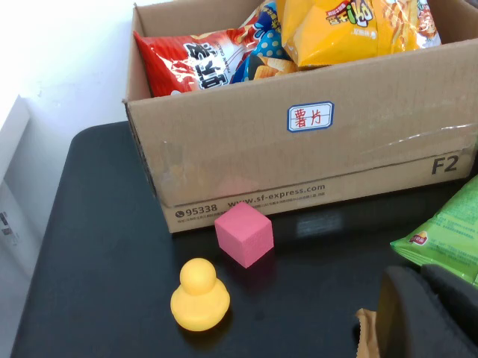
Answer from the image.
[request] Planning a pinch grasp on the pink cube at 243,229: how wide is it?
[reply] about 5.0 centimetres
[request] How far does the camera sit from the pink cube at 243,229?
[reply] about 37.8 centimetres
